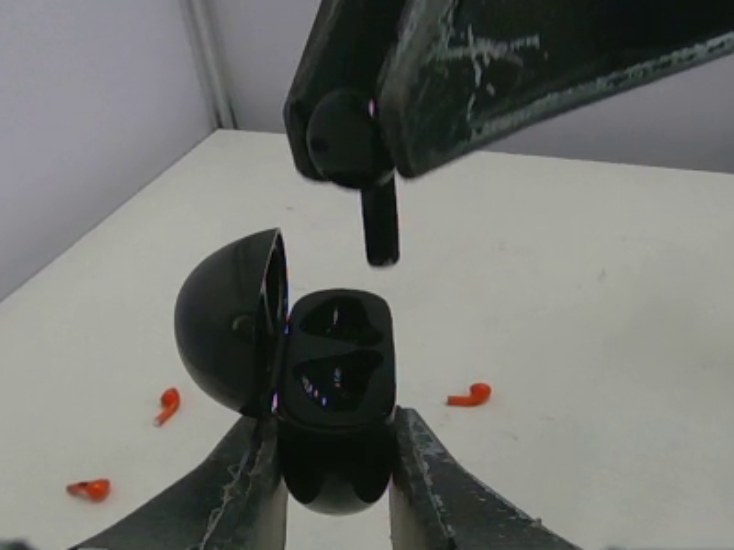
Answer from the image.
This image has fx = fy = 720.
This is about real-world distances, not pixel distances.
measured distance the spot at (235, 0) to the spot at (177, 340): 0.866 m.
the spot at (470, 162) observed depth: 0.811 m.
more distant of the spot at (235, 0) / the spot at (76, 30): The spot at (235, 0).
